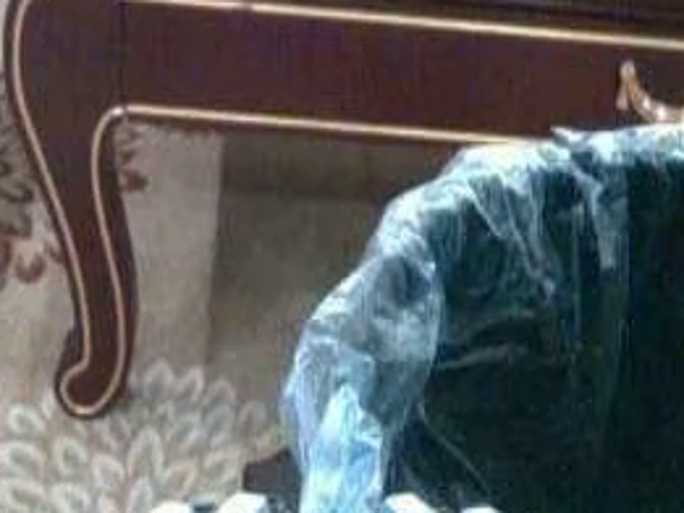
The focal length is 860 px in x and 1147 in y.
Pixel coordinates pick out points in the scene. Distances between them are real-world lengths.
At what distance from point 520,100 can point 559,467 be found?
0.635 m

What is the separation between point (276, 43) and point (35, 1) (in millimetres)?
234

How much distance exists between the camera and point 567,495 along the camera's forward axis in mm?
273

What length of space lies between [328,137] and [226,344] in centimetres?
34.3

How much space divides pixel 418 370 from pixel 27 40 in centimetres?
70.5

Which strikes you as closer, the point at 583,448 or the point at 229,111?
the point at 583,448

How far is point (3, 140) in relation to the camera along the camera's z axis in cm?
137.8

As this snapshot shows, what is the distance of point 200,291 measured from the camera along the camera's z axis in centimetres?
118.9

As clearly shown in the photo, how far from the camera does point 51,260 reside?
1.191m

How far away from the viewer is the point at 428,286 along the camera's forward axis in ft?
0.693

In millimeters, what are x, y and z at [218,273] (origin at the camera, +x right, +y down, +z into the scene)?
(-182, 17, 1225)

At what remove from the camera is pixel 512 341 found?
24.7cm

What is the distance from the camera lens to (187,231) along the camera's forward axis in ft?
4.199

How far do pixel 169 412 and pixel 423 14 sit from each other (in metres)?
0.479

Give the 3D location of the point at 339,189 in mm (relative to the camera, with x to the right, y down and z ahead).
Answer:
(-9, -86, 1419)

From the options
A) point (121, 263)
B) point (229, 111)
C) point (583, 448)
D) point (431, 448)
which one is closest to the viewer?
point (431, 448)

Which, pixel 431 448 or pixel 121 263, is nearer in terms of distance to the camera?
pixel 431 448

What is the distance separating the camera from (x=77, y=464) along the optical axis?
3.140 feet

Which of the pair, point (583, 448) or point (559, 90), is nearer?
point (583, 448)

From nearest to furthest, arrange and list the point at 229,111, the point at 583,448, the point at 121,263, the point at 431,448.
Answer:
the point at 431,448
the point at 583,448
the point at 229,111
the point at 121,263

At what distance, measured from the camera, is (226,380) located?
3.544 ft

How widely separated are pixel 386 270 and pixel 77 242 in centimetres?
75.5

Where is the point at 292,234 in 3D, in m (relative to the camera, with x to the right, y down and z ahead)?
(-0.081, -0.028, 1.316)
